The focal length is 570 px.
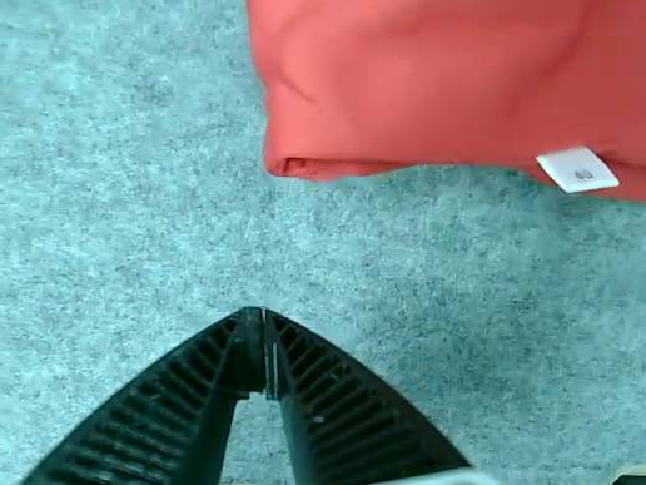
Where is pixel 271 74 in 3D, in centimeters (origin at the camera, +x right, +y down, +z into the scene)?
(-1.5, -5.0, 16.7)

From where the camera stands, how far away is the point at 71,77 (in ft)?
0.59

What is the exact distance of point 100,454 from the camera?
0.09 m

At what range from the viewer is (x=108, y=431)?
8.9 cm

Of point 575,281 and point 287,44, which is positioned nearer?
point 287,44

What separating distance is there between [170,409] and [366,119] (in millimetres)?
104

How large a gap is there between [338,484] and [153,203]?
0.14m

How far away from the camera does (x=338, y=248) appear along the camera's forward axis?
0.696 feet

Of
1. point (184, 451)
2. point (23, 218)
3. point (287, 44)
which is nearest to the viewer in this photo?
point (184, 451)

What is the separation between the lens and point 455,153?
6.99 inches

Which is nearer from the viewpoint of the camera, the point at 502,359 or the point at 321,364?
the point at 321,364

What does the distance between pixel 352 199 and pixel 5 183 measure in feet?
0.40

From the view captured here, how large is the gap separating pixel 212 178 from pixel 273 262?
3.9 centimetres

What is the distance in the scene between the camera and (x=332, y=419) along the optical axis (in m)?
0.10

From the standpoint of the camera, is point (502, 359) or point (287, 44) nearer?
point (287, 44)

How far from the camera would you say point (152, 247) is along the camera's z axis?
0.679ft

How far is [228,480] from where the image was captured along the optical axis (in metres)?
0.25

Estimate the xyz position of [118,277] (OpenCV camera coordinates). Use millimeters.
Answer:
(-77, 13, 211)

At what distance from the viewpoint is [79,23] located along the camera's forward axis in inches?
6.89

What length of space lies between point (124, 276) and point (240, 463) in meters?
0.10

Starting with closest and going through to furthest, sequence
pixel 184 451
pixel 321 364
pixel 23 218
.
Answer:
1. pixel 184 451
2. pixel 321 364
3. pixel 23 218

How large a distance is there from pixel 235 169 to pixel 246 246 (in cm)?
2.9

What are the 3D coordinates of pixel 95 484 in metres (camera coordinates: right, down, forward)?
(-0.032, 0.034, 0.080)
